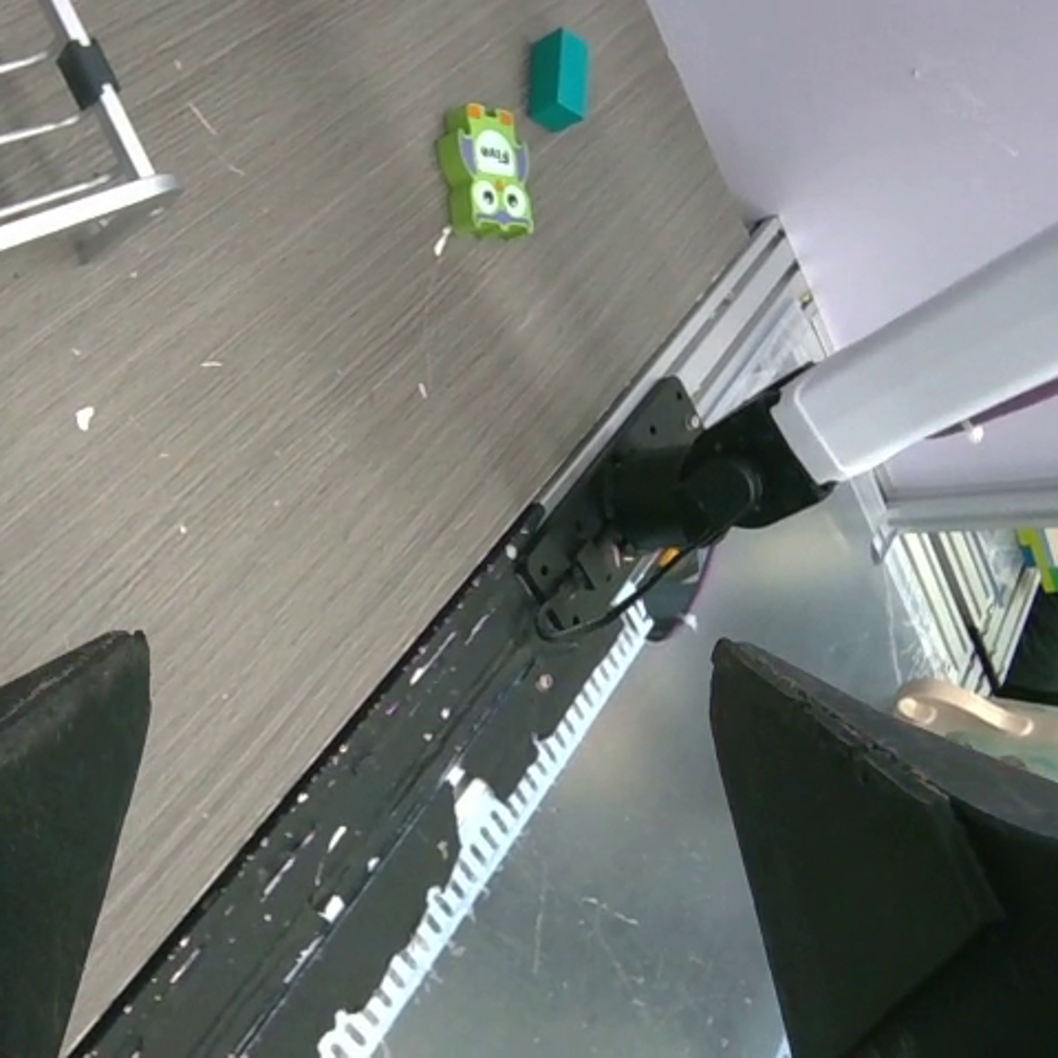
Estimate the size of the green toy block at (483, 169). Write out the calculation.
Actual size ≈ 7.3 cm
Opposite edges: (478, 103), (488, 235)
Apparent size = sqrt((488 - 478)^2 + (235 - 103)^2) = 132 px
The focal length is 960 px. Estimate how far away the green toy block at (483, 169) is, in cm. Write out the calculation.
Depth = focal length * actual size / apparent size = 960 * 7.3 / 132 = 53.1 cm
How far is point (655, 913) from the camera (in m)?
0.624
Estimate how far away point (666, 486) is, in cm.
55.3
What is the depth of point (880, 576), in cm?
84.9
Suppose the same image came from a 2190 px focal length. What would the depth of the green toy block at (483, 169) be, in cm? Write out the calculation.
Depth = focal length * actual size / apparent size = 2190 * 7.3 / 132 = 121.1 cm
